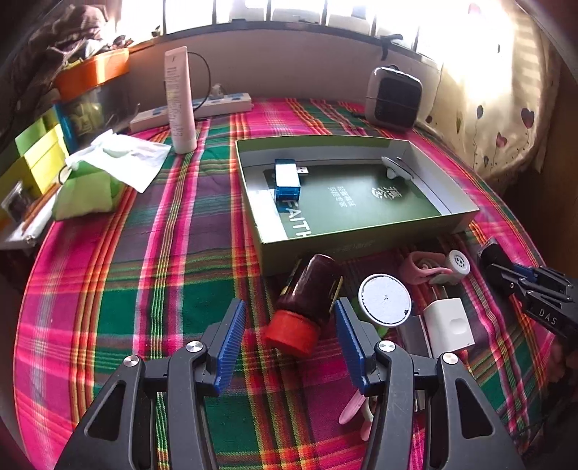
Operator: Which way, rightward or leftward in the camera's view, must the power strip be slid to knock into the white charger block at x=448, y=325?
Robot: rightward
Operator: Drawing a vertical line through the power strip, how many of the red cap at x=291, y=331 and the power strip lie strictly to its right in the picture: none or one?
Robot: one
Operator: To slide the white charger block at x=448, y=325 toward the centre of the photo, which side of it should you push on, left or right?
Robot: right
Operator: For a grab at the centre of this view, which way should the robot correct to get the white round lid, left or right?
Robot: right
